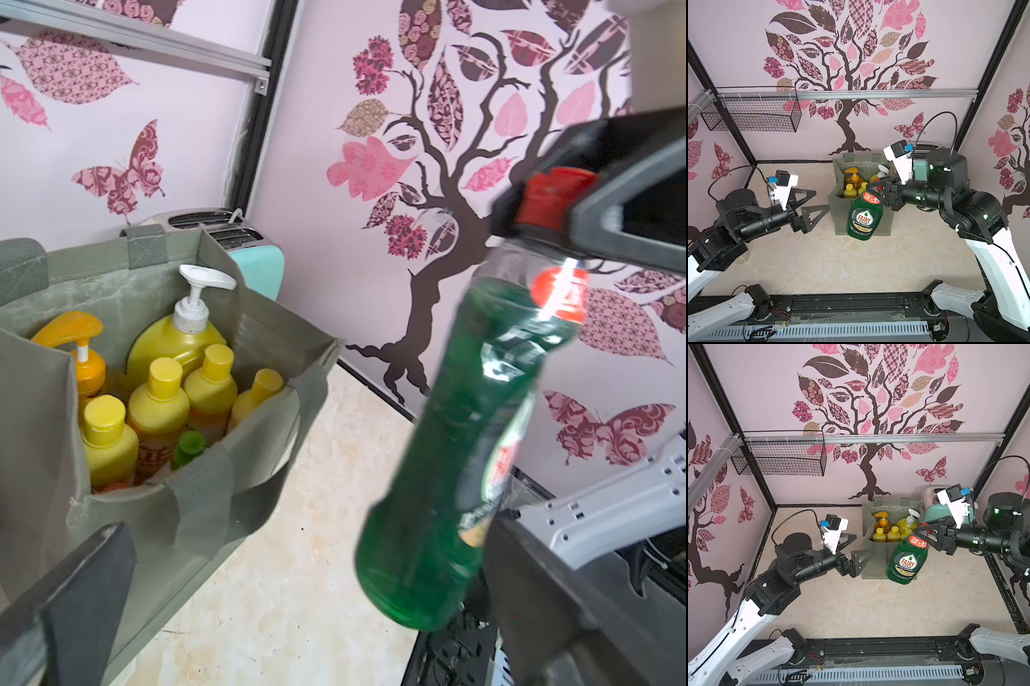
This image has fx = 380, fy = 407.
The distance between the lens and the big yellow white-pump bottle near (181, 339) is 38.8 cm.
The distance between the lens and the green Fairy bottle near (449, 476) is 16.2 cm.
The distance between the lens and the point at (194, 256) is 41.0 cm.
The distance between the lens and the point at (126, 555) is 9.2 cm.
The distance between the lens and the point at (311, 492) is 58.5 cm.
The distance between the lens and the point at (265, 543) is 49.9 cm.
